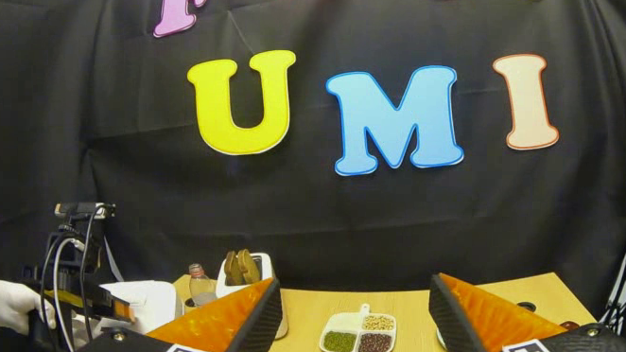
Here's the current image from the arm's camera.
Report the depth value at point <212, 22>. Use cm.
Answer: About 77.4 centimeters.
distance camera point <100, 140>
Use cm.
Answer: About 89.1 centimeters.
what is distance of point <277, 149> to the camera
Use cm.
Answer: About 81.4 centimeters.
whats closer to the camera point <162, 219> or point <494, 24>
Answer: Point <494, 24>.
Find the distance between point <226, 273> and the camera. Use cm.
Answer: About 60.1 centimeters.
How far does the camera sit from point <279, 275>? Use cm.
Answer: About 87.7 centimeters.
